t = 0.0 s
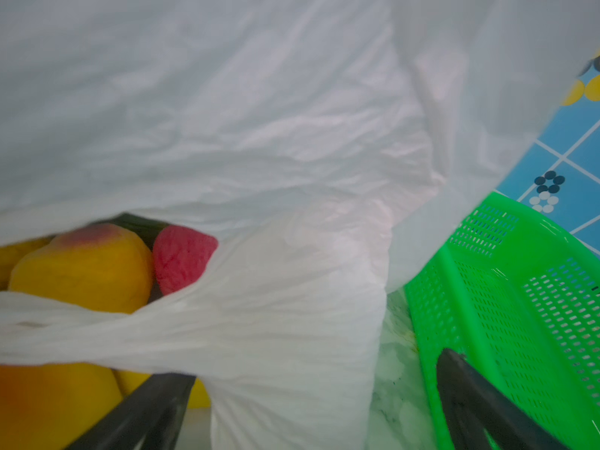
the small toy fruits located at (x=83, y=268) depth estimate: 15.4 centimeters.
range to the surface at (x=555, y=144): 36.9 centimeters.
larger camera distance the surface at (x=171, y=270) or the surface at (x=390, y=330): The surface at (x=390, y=330).
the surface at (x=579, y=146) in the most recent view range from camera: 35.5 centimeters.
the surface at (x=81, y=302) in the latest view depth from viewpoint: 15.2 centimeters.
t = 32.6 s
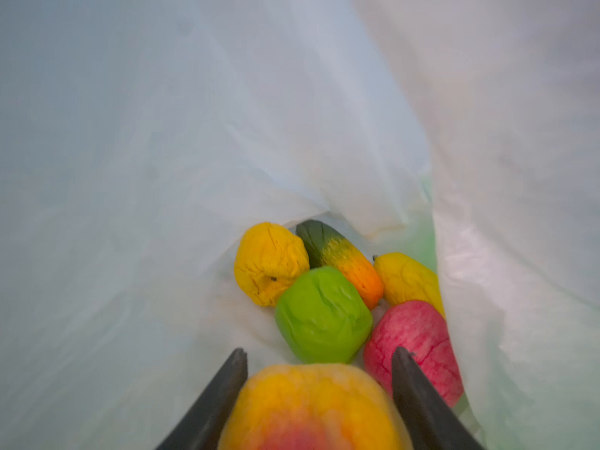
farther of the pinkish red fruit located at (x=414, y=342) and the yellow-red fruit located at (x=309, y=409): The pinkish red fruit.
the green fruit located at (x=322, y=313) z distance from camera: 18.4 centimeters.
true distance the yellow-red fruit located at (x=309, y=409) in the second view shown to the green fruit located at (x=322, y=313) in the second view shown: 11.3 centimeters.
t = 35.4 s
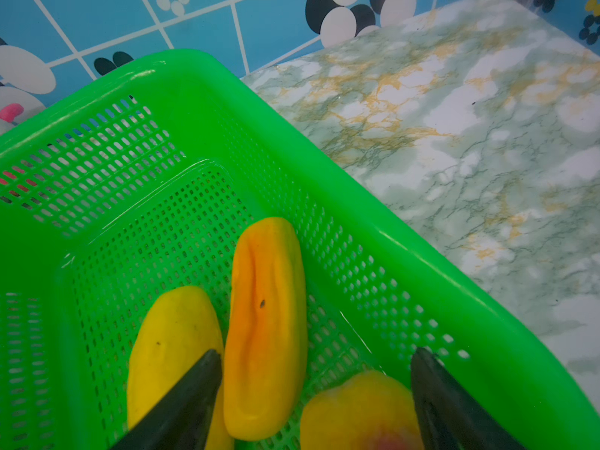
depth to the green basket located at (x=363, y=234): 11.4 centimeters.
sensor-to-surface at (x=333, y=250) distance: 15.5 centimeters.
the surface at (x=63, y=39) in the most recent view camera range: 31.5 centimeters.
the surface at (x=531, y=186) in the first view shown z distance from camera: 40.8 centimeters.
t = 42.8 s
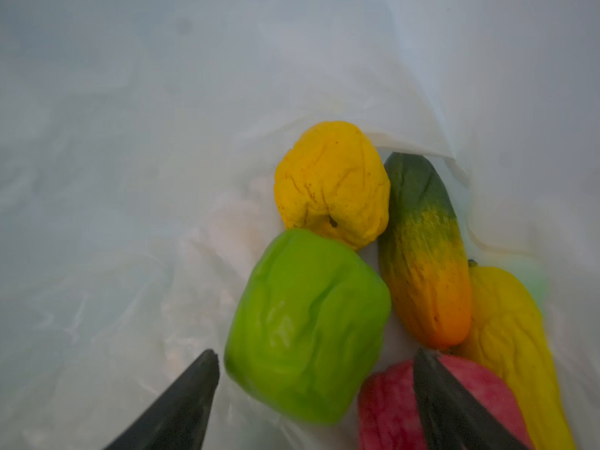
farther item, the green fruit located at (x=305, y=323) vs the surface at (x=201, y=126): The surface at (x=201, y=126).
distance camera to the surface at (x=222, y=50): 24.9 centimeters.
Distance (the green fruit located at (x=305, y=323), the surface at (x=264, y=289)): 1.9 centimeters.
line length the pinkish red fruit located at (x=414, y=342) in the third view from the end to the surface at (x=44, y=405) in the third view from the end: 27.0 centimeters.
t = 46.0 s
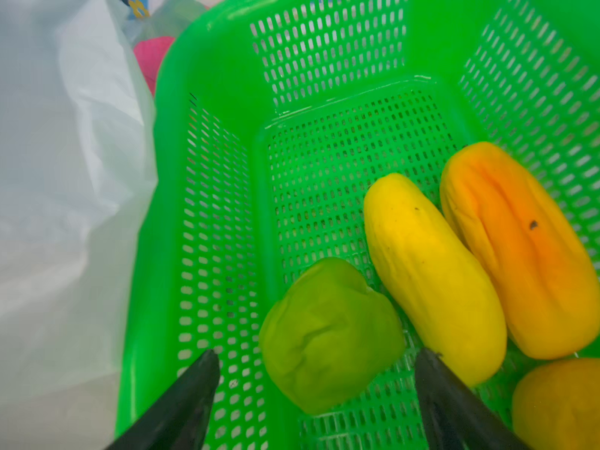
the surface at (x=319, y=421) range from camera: 17.1 centimeters.
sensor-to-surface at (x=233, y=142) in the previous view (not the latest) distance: 20.6 centimeters.
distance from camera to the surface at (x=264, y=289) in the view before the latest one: 9.6 centimeters.
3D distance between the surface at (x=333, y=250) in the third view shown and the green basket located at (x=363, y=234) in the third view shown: 4.3 centimeters.
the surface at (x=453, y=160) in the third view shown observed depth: 22.6 centimeters.
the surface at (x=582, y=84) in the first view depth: 32.5 centimeters.
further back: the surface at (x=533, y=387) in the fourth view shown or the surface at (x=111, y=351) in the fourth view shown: The surface at (x=111, y=351) in the fourth view shown.
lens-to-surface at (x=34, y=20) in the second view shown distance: 33.2 centimeters.
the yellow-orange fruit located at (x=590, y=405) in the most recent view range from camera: 10.8 centimeters.
